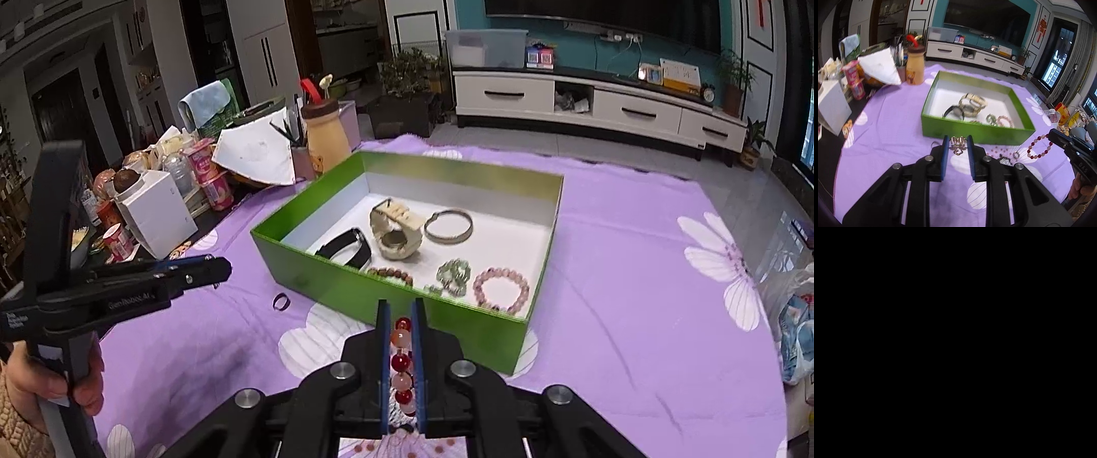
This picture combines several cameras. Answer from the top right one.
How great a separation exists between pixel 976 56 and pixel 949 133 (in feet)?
5.984

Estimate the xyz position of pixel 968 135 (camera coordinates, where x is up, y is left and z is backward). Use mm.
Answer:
(-51, -23, -222)

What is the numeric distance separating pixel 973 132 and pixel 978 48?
188.6 cm

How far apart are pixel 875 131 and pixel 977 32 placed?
2175 millimetres

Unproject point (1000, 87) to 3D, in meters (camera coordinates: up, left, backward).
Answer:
(0.085, -0.157, -0.366)

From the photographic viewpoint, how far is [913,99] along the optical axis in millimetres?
313

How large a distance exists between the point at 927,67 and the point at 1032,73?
2.692m

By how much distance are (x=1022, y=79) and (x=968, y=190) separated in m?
2.783

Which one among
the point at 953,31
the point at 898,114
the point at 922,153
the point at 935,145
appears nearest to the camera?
the point at 922,153

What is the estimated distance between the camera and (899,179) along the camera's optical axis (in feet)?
0.185

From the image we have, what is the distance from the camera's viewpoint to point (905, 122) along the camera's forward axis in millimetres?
248

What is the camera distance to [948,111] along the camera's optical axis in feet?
0.938

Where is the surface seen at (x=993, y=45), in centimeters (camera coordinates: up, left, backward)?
(133.0, -73.0, -181.6)

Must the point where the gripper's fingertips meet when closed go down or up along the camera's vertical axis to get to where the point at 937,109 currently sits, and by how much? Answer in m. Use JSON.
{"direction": "up", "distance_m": 0.038}

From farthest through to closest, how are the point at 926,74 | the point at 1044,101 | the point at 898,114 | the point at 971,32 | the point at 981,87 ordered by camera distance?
the point at 1044,101 → the point at 971,32 → the point at 926,74 → the point at 981,87 → the point at 898,114

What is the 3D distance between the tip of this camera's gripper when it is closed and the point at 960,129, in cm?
7.8

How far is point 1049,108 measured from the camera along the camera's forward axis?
60.99 inches

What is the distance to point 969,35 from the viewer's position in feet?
5.510

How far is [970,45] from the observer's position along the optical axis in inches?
66.81

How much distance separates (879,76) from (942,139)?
0.280m

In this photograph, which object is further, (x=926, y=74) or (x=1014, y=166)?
(x=926, y=74)

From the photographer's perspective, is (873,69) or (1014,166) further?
(873,69)

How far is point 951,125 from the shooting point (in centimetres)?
20.1

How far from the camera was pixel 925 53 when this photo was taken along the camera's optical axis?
1594 millimetres

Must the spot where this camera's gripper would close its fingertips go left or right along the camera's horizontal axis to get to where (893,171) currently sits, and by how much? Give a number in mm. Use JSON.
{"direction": "left", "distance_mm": 48}

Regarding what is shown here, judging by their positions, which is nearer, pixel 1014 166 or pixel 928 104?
pixel 1014 166

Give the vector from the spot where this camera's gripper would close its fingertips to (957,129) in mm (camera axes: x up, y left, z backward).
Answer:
(-2, -1, -79)
